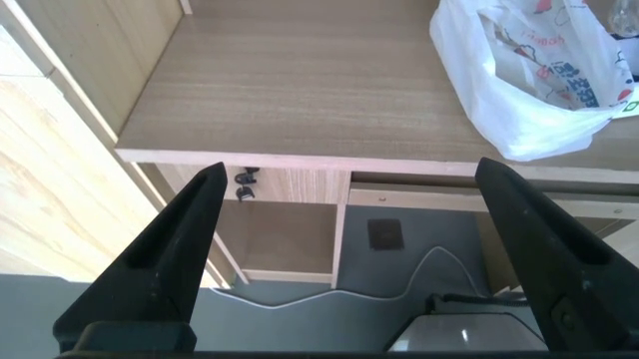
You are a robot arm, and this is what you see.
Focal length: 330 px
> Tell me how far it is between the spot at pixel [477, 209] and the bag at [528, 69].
Approximately 0.217 metres
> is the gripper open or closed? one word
Open
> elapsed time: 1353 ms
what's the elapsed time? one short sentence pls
The elapsed time is 1353 ms.
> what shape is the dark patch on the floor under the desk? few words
Roughly square
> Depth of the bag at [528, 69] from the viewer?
Approximately 0.474 metres
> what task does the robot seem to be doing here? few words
Unclear, maybe approaching a desk
